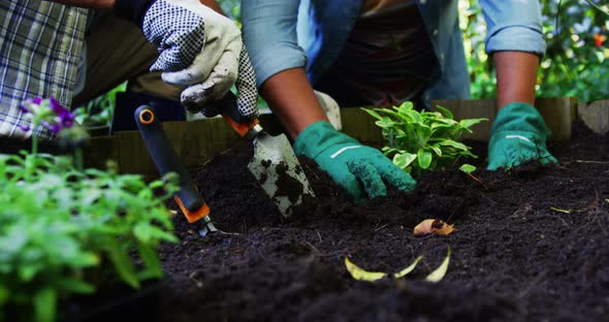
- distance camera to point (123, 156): 124 centimetres.
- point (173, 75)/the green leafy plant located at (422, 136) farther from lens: The green leafy plant located at (422, 136).
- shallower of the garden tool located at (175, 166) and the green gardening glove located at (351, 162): The garden tool.
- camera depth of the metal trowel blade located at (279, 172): 109 centimetres.
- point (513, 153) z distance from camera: 127 centimetres.
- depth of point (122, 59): 140 centimetres.
